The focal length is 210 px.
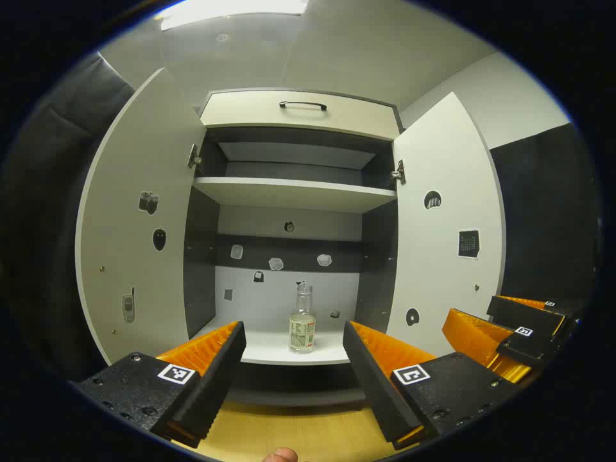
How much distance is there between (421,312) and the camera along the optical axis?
0.30 metres

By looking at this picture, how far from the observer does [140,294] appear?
207mm

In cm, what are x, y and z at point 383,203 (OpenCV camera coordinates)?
(19.8, -8.1, 51.0)

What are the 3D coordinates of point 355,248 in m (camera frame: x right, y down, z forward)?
(0.157, 0.065, 0.658)

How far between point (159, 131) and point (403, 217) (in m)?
0.49

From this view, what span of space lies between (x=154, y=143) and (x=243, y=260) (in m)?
0.48

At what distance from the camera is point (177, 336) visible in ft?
0.97

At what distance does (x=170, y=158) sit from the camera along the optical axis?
0.28m

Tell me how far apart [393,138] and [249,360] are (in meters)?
0.68

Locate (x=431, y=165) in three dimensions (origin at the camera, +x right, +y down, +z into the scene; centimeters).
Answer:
(22.7, -13.6, 30.8)

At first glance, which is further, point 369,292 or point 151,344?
point 369,292

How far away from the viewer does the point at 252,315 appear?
60.5cm

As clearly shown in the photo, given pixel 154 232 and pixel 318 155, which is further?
pixel 318 155

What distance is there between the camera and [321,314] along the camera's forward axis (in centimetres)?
62.2

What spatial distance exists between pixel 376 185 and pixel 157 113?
54.9cm

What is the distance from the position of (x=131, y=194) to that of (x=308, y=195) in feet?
1.23

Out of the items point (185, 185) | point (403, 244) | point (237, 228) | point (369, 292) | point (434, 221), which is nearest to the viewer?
point (434, 221)

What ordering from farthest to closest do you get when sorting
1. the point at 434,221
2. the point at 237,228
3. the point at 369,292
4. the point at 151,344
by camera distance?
1. the point at 237,228
2. the point at 369,292
3. the point at 434,221
4. the point at 151,344

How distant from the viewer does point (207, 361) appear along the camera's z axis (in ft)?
0.25

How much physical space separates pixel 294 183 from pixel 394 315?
38.5 centimetres

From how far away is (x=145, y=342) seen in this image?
0.623ft

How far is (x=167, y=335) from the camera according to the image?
26.1cm

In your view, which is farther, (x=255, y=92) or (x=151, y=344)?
(x=255, y=92)
